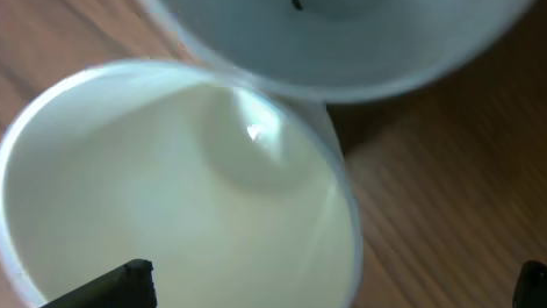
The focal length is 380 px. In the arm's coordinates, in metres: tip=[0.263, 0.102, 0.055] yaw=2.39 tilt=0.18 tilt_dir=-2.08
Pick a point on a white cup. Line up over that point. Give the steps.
White cup: pixel (410, 1)
Spot straight below the gripper: (334, 183)
Error right in the picture ≈ 0.026 m
Error up in the picture ≈ 0.072 m
Picture right, in the arm's axes = (cos(yaw), sin(yaw)) = (cos(2.39), sin(2.39)) = (-0.731, 0.683)
Picture up, in the arm's axes = (-sin(yaw), cos(yaw)) = (-0.683, -0.731)
Move = error right · picture right + error up · picture up = 0.026 · (-0.731, 0.683) + 0.072 · (-0.683, -0.731) = (-0.068, -0.035) m
New position = tip + move = (0.263, 0.102) + (-0.068, -0.035) = (0.195, 0.067) m
Distance to move = √((-0.068)² + (-0.035)²) = 0.076 m
Lined up already (within 0.02 m)? 0.076 ≥ 0.02, so no
